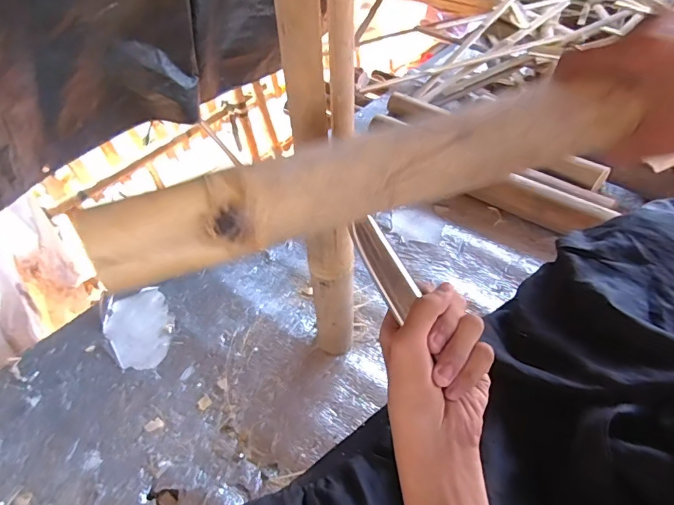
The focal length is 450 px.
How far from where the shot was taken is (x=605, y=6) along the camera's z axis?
118.1 centimetres

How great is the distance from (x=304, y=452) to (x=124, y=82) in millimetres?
976

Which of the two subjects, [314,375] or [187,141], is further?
[187,141]

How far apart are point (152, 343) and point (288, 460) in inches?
11.41

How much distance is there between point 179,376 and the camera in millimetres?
675

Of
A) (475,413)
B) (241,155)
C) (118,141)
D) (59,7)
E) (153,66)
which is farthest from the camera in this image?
(241,155)

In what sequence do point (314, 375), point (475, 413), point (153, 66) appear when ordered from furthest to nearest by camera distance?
point (153, 66)
point (314, 375)
point (475, 413)

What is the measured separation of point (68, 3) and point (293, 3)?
839 mm

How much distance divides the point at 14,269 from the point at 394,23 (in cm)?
178.9

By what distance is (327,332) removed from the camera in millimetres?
653

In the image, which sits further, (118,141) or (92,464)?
(118,141)

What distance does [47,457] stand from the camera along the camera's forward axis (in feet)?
1.952

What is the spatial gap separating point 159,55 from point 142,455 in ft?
3.028

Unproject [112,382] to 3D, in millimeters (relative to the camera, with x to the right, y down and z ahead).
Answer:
(-334, 193, 671)

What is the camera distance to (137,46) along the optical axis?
1.064 meters

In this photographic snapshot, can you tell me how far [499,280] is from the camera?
2.460 feet

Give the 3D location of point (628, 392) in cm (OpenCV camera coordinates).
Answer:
(26.2, 12.6, 40.5)

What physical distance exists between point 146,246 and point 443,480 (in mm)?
253

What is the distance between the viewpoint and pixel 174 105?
1.192 metres

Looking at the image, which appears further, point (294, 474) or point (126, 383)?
point (126, 383)

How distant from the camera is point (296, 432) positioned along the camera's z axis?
1.998ft

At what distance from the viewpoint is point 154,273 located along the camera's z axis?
0.860 feet

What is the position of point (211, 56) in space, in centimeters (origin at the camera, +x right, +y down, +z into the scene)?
(-34.8, -54.1, 124.8)
